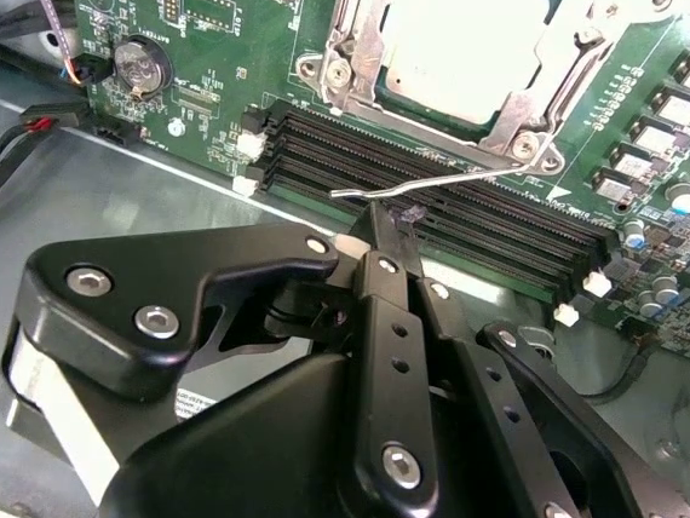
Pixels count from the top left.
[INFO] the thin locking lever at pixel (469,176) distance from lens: 18 centimeters
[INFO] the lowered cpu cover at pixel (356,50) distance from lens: 16 centimeters
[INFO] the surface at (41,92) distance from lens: 23 centimeters
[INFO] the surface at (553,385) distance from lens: 11 centimeters
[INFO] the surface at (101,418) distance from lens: 6 centimeters
